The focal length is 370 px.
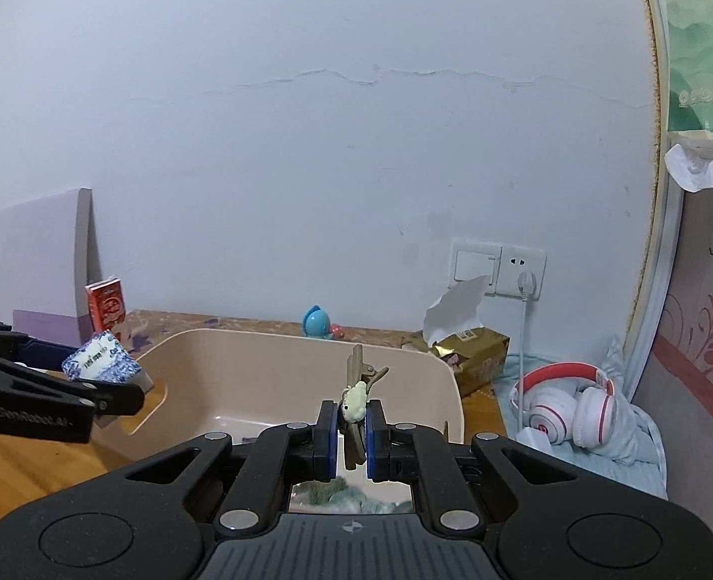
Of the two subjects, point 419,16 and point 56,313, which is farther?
point 56,313

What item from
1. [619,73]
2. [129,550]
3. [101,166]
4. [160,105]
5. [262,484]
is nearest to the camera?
[129,550]

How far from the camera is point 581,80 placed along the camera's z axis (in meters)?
0.497

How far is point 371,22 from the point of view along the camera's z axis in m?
0.526

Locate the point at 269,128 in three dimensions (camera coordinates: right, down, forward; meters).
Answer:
(-0.151, -0.290, 0.610)

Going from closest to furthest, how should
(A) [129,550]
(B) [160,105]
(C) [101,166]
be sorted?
(A) [129,550] < (B) [160,105] < (C) [101,166]

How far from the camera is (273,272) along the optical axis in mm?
696

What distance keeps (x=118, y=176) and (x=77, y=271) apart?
23.5cm

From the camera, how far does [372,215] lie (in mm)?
637

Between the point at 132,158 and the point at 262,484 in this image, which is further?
the point at 132,158

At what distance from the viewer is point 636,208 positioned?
21.59 inches

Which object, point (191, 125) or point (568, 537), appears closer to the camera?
point (568, 537)

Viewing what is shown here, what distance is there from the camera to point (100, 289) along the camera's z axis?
507mm

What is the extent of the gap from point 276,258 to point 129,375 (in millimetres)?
504

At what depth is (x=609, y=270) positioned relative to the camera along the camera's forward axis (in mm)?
595

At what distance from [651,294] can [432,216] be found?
45.8 cm

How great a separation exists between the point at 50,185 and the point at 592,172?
3.994 ft

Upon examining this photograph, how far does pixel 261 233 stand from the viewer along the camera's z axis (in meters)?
0.675

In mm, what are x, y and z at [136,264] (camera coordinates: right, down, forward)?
(-491, -67, 736)

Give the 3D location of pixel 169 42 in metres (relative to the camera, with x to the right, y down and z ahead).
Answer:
(-0.370, -0.513, 0.567)

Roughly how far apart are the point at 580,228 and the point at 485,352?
1.037 ft

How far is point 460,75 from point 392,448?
621 millimetres

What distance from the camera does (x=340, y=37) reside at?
1.774 ft
